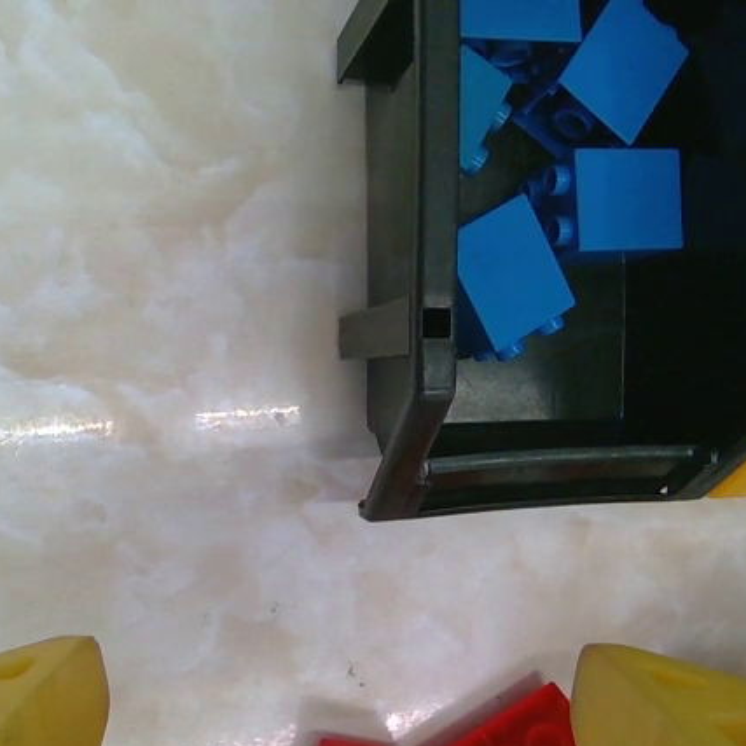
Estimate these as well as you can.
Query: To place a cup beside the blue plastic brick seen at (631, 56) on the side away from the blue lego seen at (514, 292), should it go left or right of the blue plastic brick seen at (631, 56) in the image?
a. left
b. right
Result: b
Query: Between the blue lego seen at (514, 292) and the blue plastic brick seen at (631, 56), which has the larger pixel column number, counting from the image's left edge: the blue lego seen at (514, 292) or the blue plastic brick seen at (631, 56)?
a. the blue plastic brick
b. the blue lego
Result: a
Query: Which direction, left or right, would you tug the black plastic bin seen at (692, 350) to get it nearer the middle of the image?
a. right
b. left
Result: b
